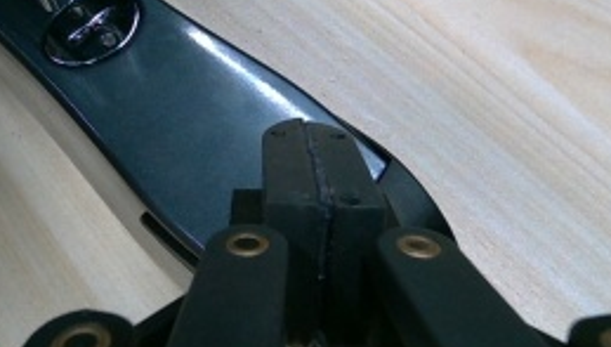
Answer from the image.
Q: Locate a small oval metal plate with one point.
A: [90, 31]
